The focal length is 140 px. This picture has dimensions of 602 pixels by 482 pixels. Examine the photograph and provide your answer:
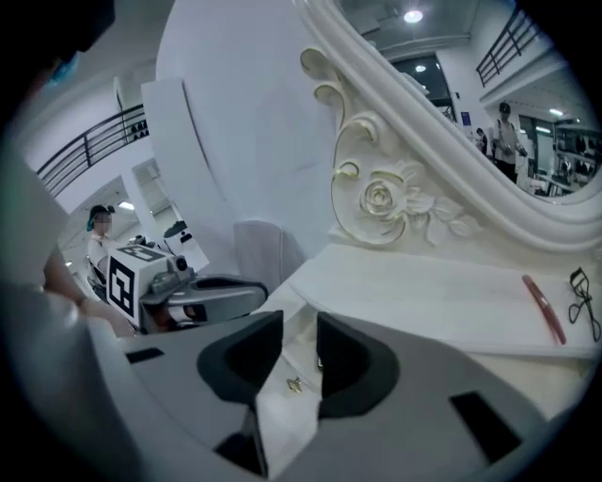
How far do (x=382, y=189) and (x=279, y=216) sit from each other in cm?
33.5

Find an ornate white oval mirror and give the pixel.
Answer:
[452, 103]

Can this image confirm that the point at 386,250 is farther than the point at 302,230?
No

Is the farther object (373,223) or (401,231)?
(373,223)

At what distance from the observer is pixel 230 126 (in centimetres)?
36.2

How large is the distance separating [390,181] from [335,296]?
0.531ft

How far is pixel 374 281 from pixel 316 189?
0.712 feet

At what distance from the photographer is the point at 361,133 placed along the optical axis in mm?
141

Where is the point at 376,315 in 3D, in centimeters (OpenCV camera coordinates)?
(8.1, 8.1, 13.6)

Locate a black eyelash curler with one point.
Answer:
(582, 299)

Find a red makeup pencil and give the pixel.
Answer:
[545, 308]

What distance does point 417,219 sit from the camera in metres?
0.158

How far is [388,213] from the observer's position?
0.164 m

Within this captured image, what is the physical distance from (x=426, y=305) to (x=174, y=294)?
0.874ft

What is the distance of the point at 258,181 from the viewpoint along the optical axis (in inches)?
16.68

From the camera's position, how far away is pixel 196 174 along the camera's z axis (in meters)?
0.604

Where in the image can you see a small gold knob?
(293, 384)

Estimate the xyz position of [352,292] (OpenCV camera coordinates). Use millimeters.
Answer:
(65, 66, 176)

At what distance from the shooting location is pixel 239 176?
0.487 metres

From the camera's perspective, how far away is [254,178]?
0.429m

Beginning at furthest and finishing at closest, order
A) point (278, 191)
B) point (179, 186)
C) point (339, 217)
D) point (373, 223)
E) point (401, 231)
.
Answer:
point (179, 186) → point (278, 191) → point (339, 217) → point (373, 223) → point (401, 231)
